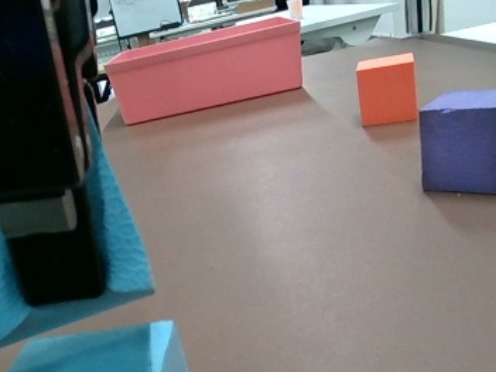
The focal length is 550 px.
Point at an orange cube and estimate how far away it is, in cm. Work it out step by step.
Location: (385, 78)
Edge pixels: (383, 58), (390, 121)
Size in pixels = √((390 - 383)² + (121 - 58)²) = 63 px
True size ≈ 6.8 cm
Depth = focal length · true size / size in pixels = 550 · 6.8 / 63 = 59.4 cm
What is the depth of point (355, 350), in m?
0.264
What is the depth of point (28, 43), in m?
0.102
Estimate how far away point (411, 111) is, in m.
0.598
